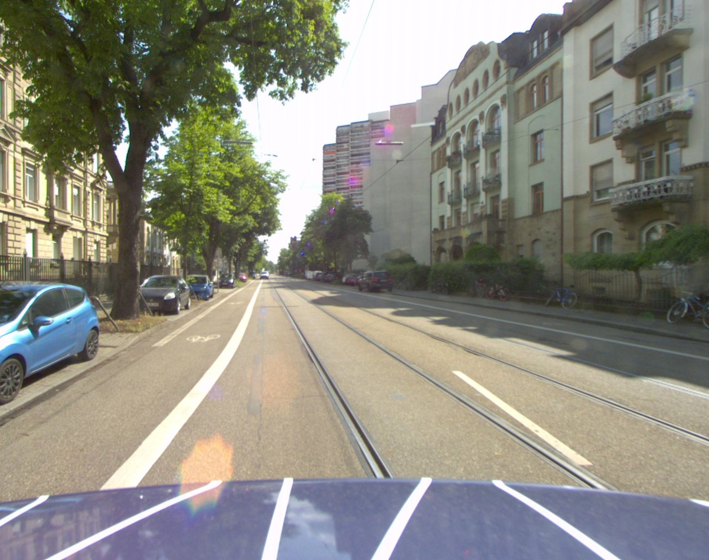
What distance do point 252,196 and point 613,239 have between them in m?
20.9

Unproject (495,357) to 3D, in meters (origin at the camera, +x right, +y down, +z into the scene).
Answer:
(2.59, 1.48, 8.42)

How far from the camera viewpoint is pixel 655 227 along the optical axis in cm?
2129

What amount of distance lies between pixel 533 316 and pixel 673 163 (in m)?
11.2

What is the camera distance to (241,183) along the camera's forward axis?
2554cm

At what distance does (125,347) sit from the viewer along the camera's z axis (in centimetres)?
849

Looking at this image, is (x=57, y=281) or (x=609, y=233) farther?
(x=609, y=233)

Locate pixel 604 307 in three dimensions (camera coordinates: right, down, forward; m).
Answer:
(8.55, 0.97, 16.08)

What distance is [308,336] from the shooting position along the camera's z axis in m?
10.4

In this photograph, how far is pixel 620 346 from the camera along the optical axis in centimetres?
1023

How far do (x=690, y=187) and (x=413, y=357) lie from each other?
17.7m

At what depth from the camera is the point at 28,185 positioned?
71.3 ft

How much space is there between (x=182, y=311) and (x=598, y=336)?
1467 cm

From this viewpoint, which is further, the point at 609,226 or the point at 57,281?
the point at 609,226

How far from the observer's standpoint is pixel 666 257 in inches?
573

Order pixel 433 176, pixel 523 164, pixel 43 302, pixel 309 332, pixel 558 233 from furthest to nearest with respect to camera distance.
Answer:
pixel 433 176, pixel 523 164, pixel 558 233, pixel 309 332, pixel 43 302

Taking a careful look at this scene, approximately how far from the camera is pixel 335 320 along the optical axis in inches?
544

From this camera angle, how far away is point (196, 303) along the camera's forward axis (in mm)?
19381

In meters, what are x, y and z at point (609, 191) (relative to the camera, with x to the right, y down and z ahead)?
(13.44, -4.82, 24.77)

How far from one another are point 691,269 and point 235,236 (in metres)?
37.6

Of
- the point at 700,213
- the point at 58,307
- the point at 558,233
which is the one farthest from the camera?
the point at 558,233

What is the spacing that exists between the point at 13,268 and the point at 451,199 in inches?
1404

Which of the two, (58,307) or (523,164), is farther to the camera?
(523,164)
